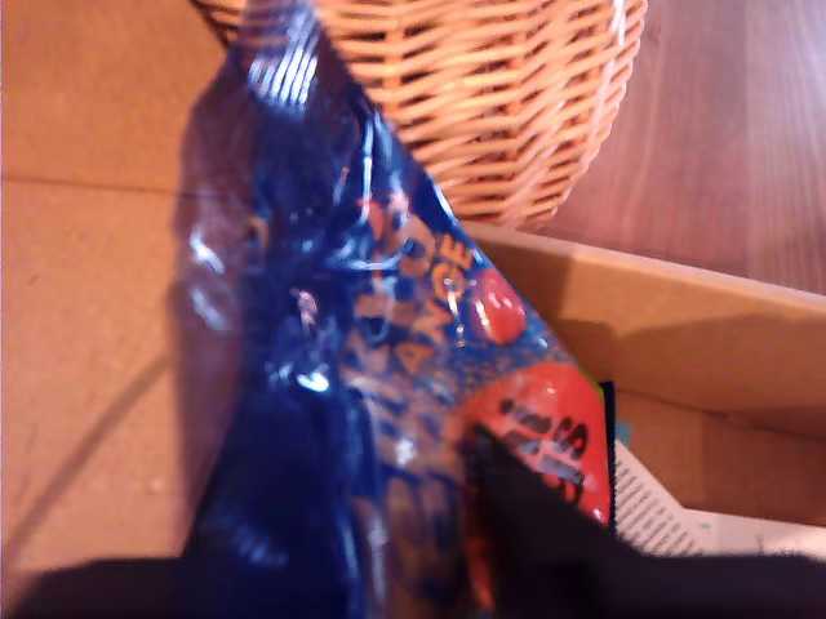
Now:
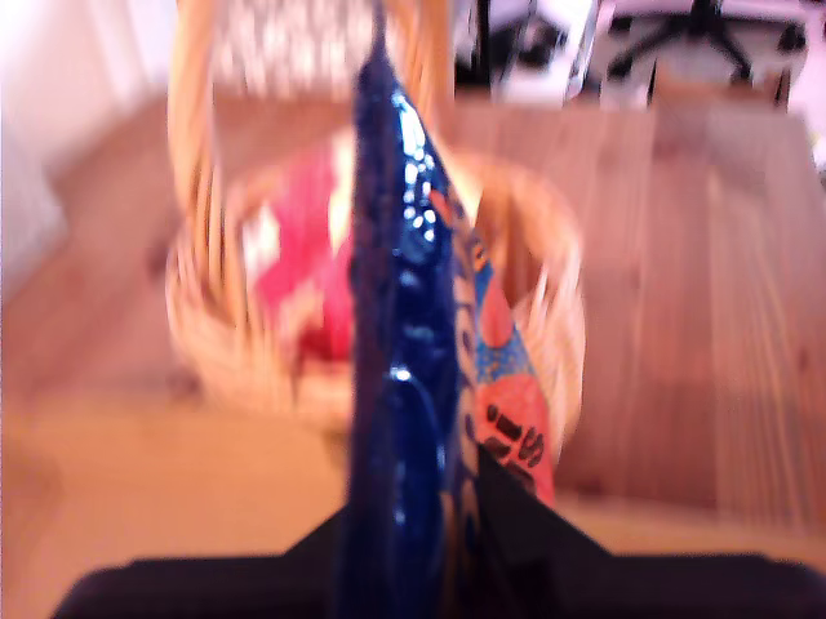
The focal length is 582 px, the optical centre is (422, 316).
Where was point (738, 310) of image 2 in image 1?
[777, 103]
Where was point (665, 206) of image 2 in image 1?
out of view
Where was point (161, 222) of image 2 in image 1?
out of view
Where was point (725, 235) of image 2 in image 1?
[762, 17]
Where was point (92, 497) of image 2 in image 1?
out of view
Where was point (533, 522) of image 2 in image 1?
on the gripper
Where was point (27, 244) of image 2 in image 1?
out of view
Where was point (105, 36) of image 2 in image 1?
out of view
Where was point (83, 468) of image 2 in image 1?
out of view
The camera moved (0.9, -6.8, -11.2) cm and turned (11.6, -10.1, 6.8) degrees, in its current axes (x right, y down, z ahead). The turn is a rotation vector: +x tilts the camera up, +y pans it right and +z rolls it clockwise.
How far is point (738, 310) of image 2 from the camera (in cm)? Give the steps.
Same point in image 1: (777, 103)
Lens distortion: small
Without the rotation = (777, 103) rotated by (-11.6, 10.1, -6.8) degrees = (883, 162)
Parallax in y = 162 - 310 = -148 px
Pixels from centre = 162 - 316 = -154 px
Depth = (focal length × move down - pixels from centre × move ahead) / parallax = (582 × (-6.8) - (-154) × (-11.2)) / (-148) = (-3957.6 - 1724.8) / (-148) = -5682.4 / (-148) = 38.4 cm
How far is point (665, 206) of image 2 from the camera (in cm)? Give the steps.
Same point in image 1: out of view, so can't triangulate
Depth ≈ 46.4 cm
